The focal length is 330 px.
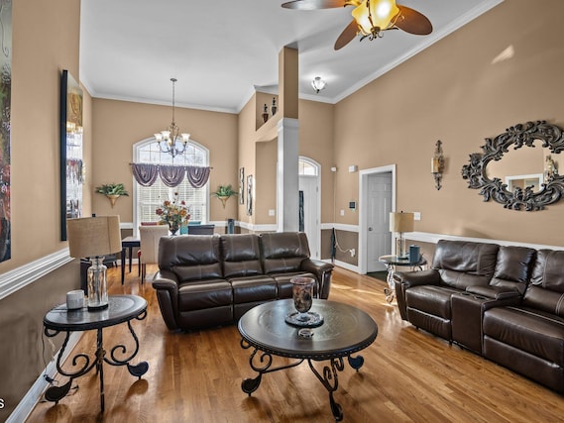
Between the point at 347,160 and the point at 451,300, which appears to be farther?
the point at 347,160

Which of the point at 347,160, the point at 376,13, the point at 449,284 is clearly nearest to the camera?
the point at 376,13

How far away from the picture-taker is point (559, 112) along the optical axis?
3.32 m

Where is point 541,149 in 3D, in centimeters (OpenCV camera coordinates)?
(280, -67, 346)

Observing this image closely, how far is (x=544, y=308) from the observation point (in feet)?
9.48

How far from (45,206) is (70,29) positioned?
71.8 inches

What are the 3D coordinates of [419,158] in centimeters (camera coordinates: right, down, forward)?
(220, -85, 516)

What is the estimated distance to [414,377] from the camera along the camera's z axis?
104 inches

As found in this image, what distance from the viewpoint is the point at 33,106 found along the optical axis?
2301mm

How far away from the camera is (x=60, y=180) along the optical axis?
289 centimetres

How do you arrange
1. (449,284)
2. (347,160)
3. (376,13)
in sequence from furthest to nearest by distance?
(347,160)
(449,284)
(376,13)

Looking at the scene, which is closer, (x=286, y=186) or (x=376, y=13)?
(x=376, y=13)

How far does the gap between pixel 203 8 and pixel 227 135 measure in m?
4.26

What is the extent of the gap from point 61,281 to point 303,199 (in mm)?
5318

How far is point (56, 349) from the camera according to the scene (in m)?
2.78

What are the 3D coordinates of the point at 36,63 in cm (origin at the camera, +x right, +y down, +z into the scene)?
(-173, -104, 234)

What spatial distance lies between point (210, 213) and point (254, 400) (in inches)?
247

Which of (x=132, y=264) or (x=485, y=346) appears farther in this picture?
(x=132, y=264)

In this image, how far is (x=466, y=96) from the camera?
4364mm

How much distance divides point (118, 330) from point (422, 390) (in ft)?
10.3

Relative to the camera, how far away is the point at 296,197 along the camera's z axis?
532cm

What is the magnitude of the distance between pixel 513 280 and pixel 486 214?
1086 millimetres

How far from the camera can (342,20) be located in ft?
14.5
